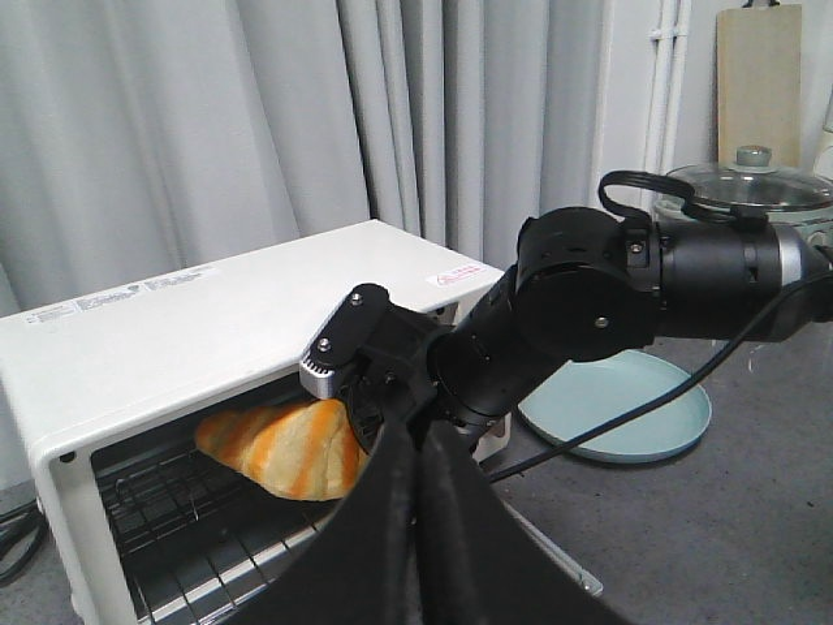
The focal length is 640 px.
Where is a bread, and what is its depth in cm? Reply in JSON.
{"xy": [300, 449], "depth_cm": 45.8}
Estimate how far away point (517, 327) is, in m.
0.306
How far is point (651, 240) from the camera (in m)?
0.285
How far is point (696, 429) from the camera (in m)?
0.637
